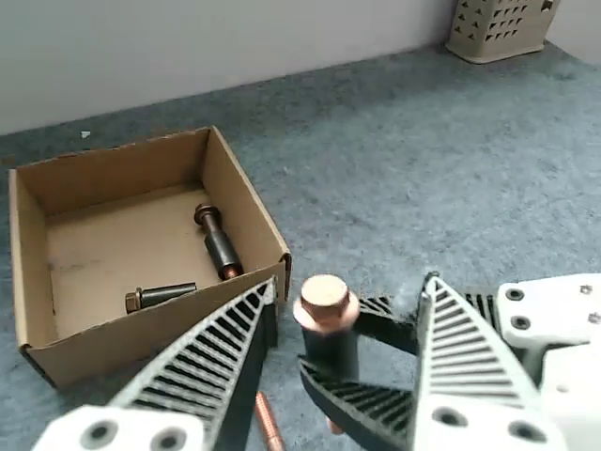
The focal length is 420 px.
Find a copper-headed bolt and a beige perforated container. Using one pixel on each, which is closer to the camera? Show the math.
Copper-headed bolt: at (323, 300), depth ~ 12.8 cm
Beige perforated container: at (494, 23), depth ~ 54.4 cm
Compare the depths: 12.8 < 54.4
Answer: copper-headed bolt
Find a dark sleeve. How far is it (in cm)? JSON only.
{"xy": [331, 355], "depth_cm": 13.6}
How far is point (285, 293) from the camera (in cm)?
28.9
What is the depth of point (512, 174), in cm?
41.4
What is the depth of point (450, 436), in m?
0.070
